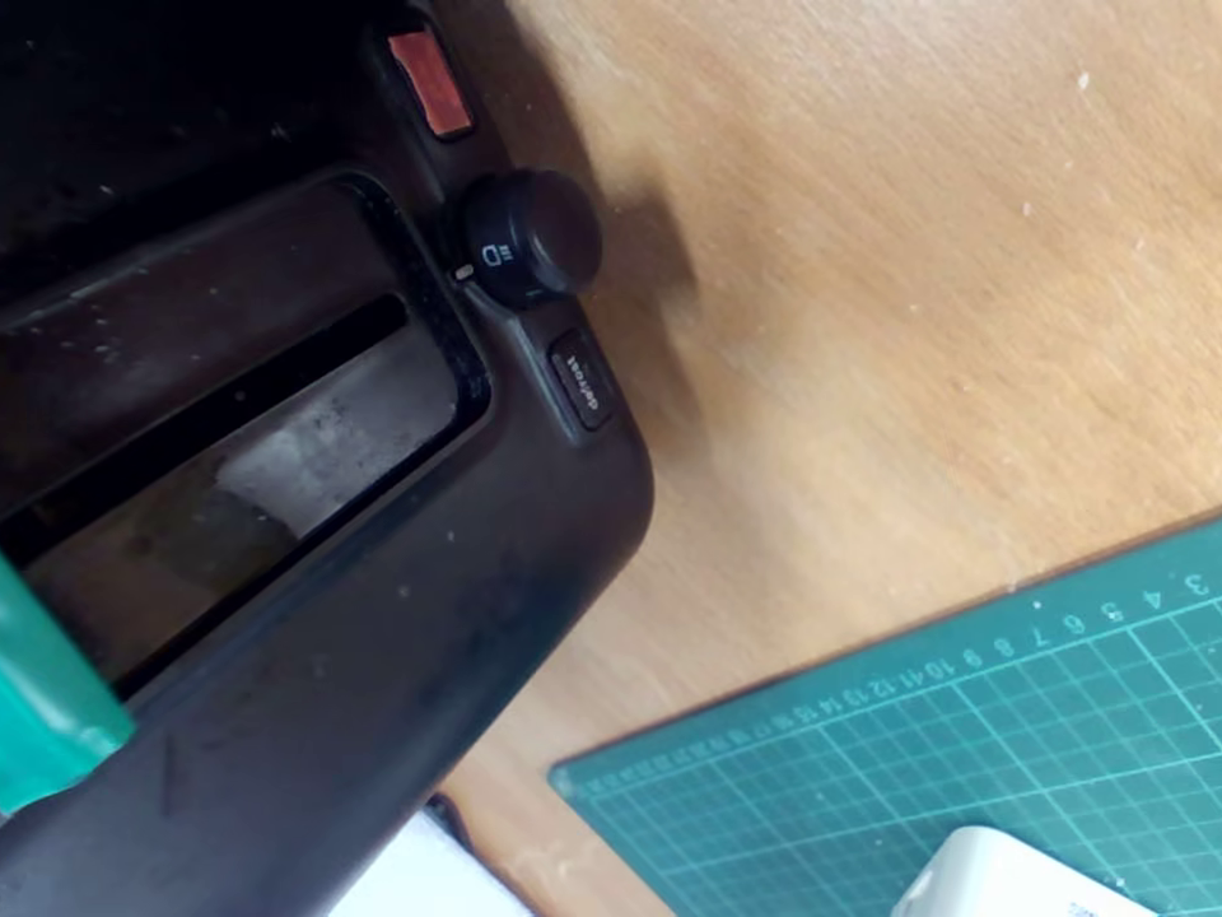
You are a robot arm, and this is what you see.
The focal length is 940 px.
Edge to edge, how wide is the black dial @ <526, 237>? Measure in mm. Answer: Around 39mm across.
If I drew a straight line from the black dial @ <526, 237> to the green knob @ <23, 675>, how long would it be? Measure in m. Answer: My estimate is 0.161m.
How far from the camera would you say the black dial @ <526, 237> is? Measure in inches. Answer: 10.5in.
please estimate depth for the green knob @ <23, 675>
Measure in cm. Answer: Depth: 14.9cm.
